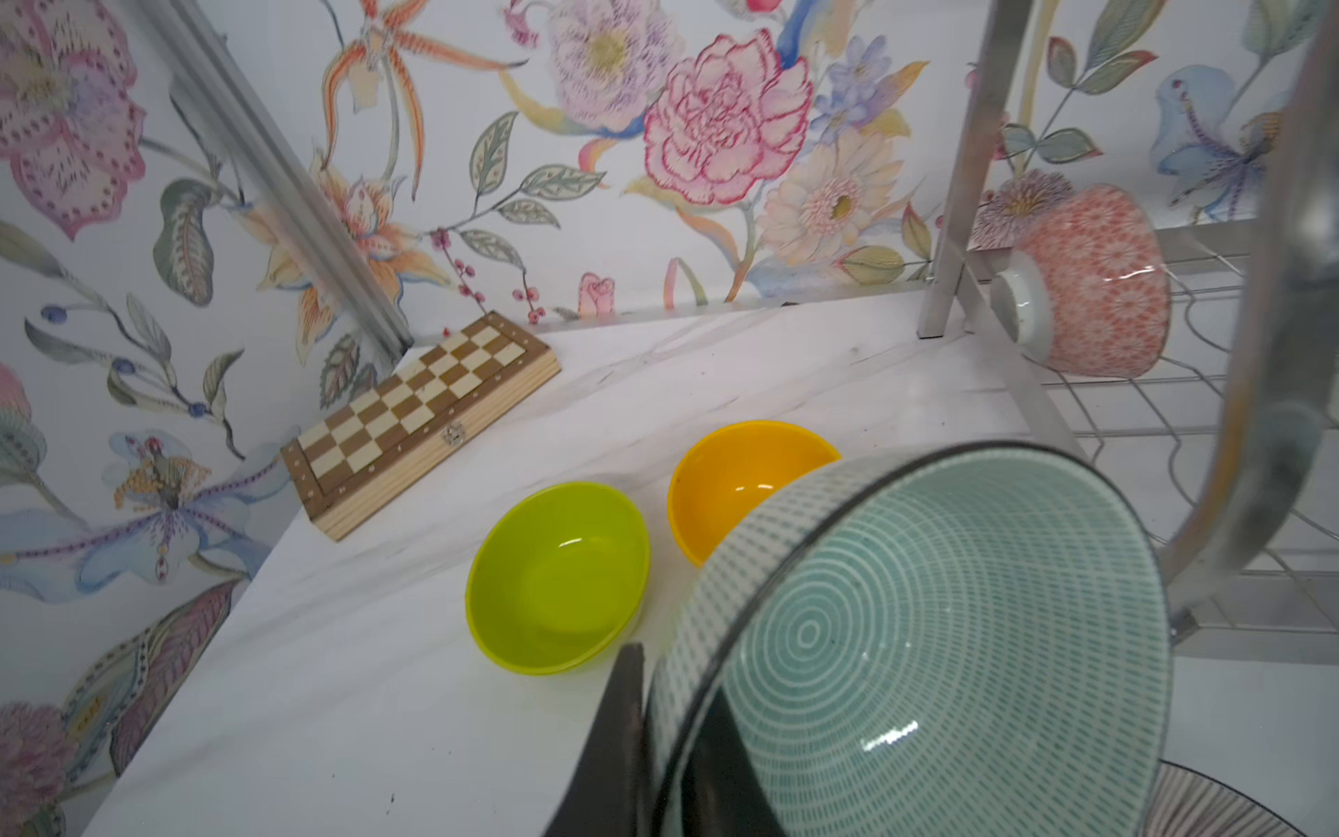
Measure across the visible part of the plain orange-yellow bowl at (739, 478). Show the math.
Physical span: about 10.4 cm
Edge pixels: (670, 526), (800, 426)
Span in pixels = sqrt((800 - 670)^2 + (526 - 426)^2) = 164 px
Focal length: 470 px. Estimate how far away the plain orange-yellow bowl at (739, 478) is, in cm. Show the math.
Distance from the camera = focal length * physical span / span in pixels = 470 * 10.4 / 164 = 29.8 cm
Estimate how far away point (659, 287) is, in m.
0.551
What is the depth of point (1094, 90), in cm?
40.3
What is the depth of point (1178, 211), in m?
0.459
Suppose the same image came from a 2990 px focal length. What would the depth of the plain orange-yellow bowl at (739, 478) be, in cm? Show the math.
Distance from the camera = focal length * physical span / span in pixels = 2990 * 10.4 / 164 = 189.6 cm
